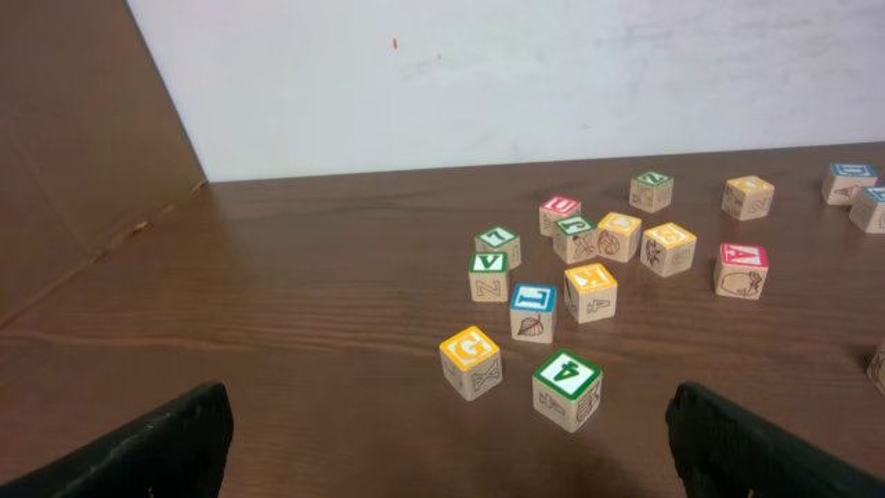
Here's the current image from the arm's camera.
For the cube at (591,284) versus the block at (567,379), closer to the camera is the block.
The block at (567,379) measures 4.2 cm across.
